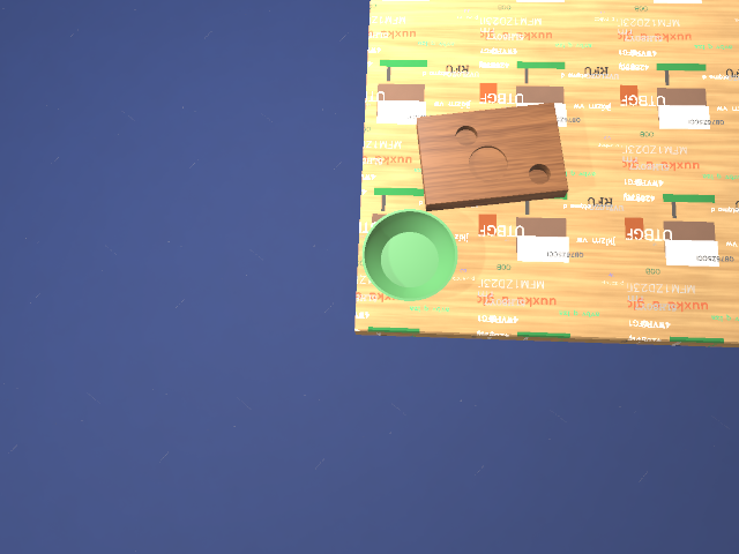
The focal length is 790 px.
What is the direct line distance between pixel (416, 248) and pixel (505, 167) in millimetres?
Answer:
148
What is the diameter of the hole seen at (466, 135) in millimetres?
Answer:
27
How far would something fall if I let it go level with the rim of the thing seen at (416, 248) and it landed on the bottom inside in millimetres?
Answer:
24
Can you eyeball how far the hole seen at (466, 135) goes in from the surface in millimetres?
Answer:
12
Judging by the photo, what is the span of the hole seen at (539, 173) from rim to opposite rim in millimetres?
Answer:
26
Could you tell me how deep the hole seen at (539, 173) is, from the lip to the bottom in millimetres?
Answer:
18
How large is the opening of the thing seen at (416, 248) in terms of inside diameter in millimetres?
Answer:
109
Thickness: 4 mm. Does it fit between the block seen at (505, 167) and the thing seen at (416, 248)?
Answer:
Yes.
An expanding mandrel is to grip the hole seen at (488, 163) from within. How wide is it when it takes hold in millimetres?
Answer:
48
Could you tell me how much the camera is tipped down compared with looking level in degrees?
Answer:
76
